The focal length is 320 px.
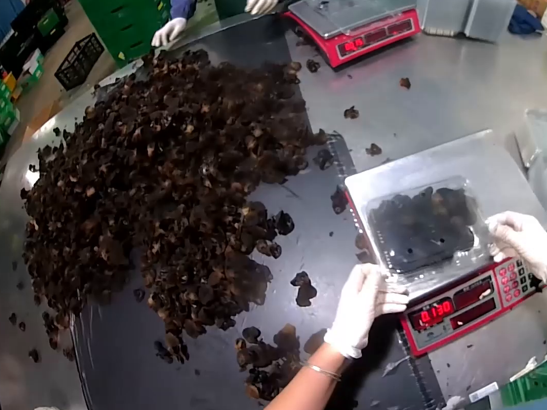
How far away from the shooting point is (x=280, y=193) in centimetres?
64.2

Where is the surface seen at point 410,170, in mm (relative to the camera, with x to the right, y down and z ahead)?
(213, -55, 462)

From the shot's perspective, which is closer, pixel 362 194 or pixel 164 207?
pixel 362 194

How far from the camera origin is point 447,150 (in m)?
0.47

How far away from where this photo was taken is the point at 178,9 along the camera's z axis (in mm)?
936

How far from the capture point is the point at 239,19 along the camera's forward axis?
0.98 meters

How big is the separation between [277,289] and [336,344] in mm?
224

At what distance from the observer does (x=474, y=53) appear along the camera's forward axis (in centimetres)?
69.7

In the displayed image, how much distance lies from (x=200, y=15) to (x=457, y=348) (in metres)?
2.73

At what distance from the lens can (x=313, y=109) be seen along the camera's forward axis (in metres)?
0.70

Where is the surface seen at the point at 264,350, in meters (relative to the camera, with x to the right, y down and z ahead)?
(-0.029, 0.243, 0.500)

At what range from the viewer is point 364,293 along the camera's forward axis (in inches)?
14.10

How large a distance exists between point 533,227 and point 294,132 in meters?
0.49

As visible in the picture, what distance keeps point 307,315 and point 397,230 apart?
0.23m

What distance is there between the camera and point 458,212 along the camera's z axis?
384 millimetres

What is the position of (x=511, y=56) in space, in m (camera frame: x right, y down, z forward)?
(0.658, -0.463, 0.657)

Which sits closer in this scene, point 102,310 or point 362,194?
point 362,194

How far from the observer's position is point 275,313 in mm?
537

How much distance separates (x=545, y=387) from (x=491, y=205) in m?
0.34

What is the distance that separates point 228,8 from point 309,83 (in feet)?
1.65
